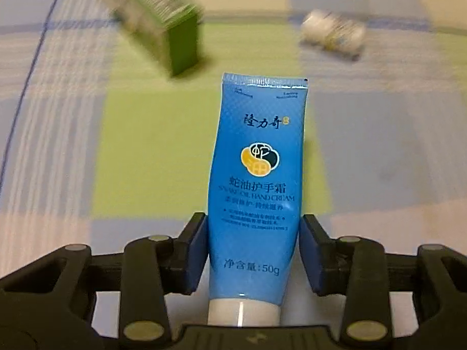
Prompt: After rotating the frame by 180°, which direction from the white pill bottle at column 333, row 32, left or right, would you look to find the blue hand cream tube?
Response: right

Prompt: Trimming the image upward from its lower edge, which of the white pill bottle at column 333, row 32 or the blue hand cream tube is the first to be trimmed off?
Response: the blue hand cream tube

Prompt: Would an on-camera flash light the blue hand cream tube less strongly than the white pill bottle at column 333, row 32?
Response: no

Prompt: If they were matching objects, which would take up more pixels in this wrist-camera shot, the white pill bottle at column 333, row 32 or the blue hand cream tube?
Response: the blue hand cream tube

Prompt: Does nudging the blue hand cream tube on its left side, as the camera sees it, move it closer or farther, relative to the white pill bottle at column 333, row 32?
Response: closer

